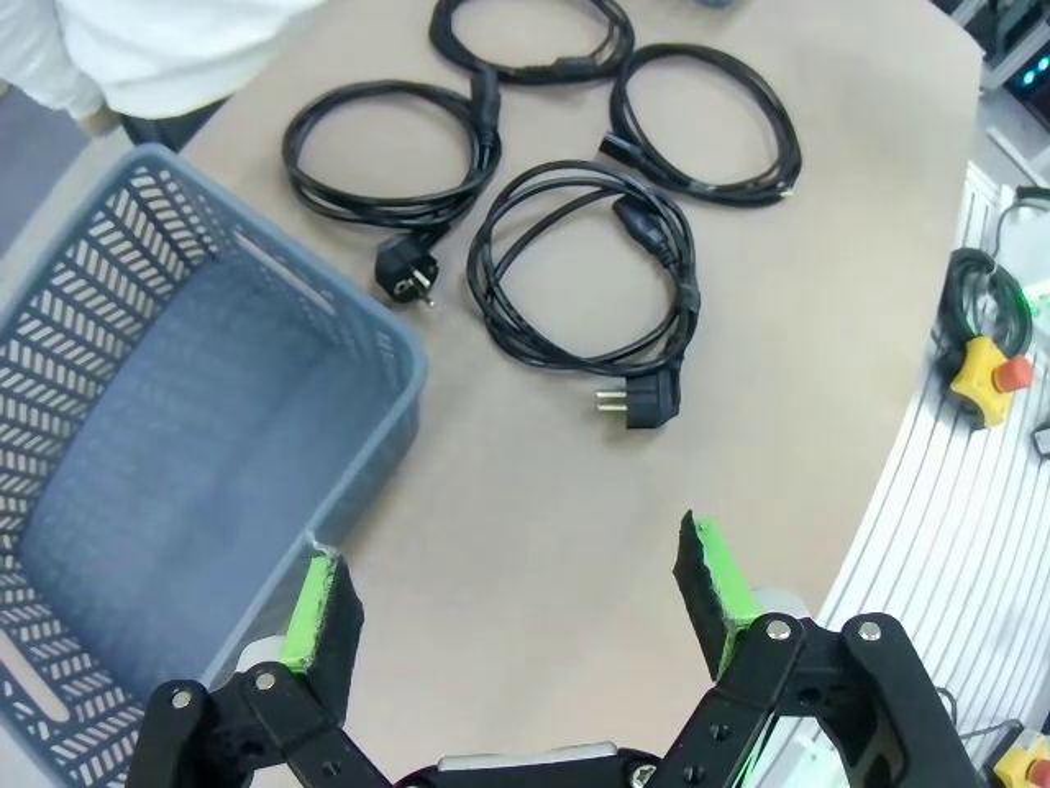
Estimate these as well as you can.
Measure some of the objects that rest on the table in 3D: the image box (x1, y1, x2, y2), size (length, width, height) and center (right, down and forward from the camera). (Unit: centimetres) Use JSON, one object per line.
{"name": "black power cable", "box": [466, 161, 701, 428], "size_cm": [18.8, 15.6, 3.3], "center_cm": [4.3, -8.5, 38.8]}
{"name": "black power cable", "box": [282, 71, 502, 304], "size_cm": [18.6, 15.4, 3.3], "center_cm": [-10.2, -16.5, 39.3]}
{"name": "black power cable", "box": [600, 44, 802, 208], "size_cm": [16.9, 15.4, 1.6], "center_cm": [14.9, -22.0, 43.7]}

